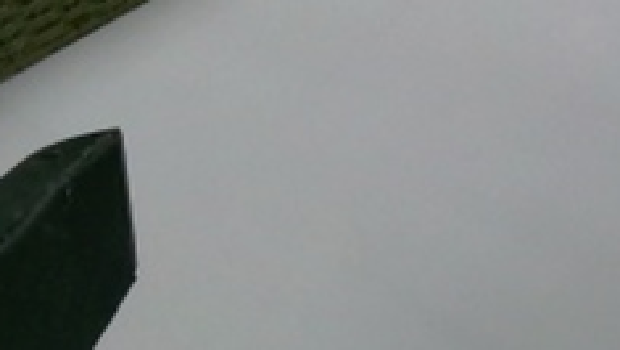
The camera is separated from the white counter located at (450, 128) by three hundred twenty-eight millimetres.
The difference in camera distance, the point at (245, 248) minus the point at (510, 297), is forty-six millimetres.
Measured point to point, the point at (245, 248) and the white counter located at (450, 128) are one hundred eighteen millimetres apart.
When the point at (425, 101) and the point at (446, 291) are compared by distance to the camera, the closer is the point at (446, 291).
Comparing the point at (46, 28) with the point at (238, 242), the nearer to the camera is the point at (238, 242).
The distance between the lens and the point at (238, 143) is three hundred fifty-three millimetres.
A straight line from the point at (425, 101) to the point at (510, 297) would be one hundred thirty-one millimetres long.
